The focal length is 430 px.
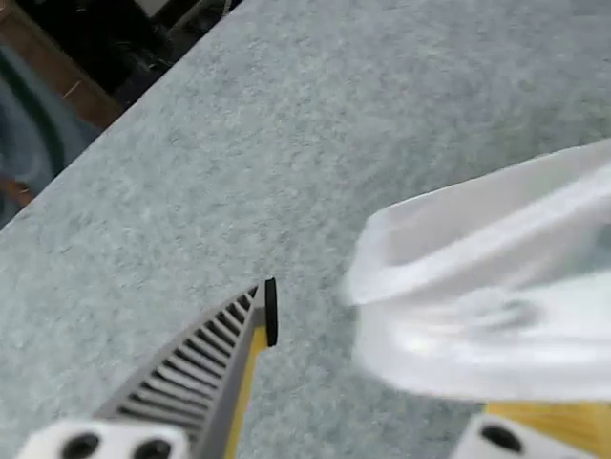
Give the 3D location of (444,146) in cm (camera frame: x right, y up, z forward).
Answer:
(9.6, 5.0, 28.1)

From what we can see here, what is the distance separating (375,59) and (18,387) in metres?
0.357

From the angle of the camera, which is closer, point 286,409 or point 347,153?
point 286,409

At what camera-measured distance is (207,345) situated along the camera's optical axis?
3.99 inches

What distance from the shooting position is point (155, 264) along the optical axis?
1.049ft

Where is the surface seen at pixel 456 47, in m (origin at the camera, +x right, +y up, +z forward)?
(0.114, 0.124, 0.307)

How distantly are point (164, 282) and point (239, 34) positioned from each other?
8.97 inches

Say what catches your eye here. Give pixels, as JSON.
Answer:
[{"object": "pouch", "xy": [496, 288]}]

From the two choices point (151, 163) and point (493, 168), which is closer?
point (493, 168)

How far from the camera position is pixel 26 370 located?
320mm

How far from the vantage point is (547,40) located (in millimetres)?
287

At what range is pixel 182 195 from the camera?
33.7cm

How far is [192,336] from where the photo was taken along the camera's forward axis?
0.342 ft

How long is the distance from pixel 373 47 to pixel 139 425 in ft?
1.043

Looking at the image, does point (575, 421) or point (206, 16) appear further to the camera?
point (206, 16)

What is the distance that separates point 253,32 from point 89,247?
0.228m

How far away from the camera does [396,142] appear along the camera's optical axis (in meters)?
0.294

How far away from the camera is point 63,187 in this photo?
38.5 cm
